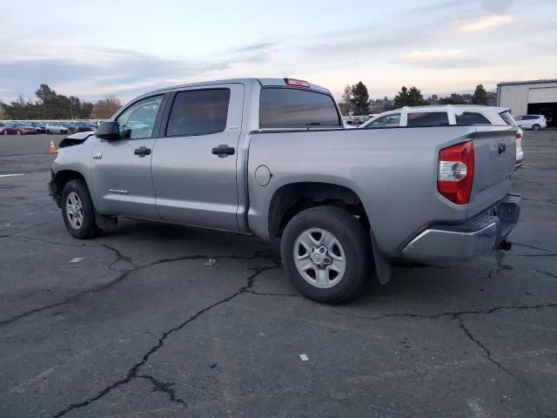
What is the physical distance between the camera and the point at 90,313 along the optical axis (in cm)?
399

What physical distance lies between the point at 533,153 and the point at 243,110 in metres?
18.8

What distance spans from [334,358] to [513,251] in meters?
3.38

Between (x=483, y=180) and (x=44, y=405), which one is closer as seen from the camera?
(x=44, y=405)

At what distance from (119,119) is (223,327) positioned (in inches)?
129

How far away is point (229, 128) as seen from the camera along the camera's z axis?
4.57 m

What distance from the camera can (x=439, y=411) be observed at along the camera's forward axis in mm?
2578

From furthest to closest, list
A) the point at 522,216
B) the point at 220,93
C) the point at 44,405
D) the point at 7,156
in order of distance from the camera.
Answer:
the point at 7,156
the point at 522,216
the point at 220,93
the point at 44,405

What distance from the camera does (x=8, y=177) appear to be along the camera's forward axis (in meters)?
13.7

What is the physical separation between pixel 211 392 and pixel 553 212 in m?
6.93

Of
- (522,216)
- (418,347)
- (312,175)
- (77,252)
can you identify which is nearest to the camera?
(418,347)

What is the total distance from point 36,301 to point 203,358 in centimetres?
199

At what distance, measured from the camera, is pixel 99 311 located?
13.2 feet

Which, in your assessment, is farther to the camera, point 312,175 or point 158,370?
point 312,175

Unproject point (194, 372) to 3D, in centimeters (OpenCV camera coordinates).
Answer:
(-54, 105, 303)

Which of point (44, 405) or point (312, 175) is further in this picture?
point (312, 175)

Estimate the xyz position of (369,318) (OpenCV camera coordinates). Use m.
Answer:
(0.73, 0.88, 3.79)

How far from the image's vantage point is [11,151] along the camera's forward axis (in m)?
26.1

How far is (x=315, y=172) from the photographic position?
3848mm

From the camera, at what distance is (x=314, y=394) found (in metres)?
2.77

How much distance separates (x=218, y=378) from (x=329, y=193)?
5.99 feet

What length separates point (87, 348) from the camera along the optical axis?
3369 millimetres

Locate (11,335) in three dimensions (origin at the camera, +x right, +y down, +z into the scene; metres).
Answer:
(-2.04, 0.97, 3.60)
